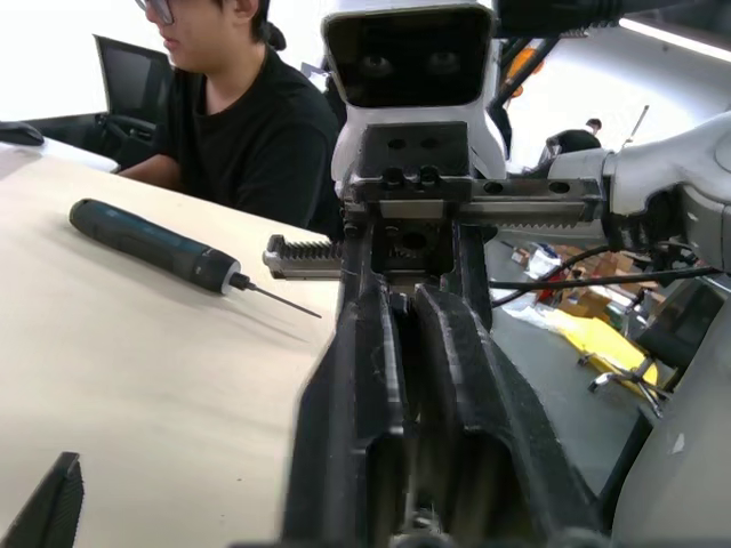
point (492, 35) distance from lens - 12.1 cm
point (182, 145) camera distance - 98.5 cm
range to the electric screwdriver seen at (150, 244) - 43.7 cm
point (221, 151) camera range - 88.6 cm
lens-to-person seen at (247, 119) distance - 85.3 cm
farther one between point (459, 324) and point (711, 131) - Point (711, 131)
